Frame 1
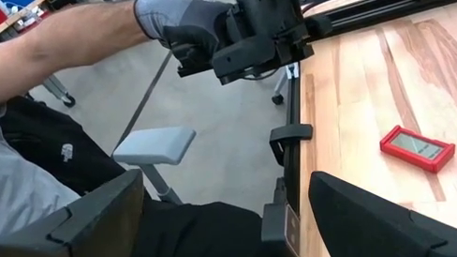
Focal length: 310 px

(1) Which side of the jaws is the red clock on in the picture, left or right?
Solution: Right
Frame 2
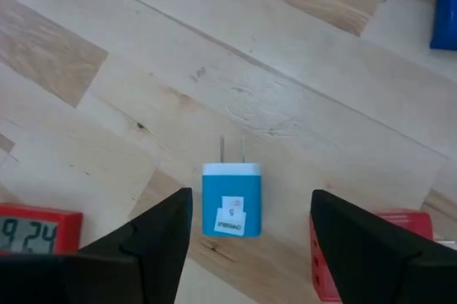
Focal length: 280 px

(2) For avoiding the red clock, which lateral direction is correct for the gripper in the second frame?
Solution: Right
